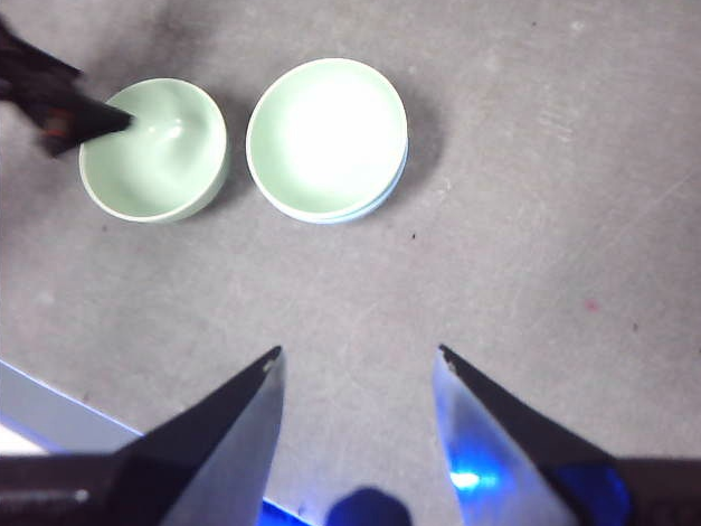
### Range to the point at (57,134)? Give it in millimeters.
389 mm

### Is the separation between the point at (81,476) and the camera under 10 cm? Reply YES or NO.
YES

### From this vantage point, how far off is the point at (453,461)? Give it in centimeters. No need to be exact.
8 cm

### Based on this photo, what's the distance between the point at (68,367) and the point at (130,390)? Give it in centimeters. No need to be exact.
6 cm

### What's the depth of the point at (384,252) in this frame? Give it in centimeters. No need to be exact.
45 cm

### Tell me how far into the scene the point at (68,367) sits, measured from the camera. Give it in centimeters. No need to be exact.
47 cm

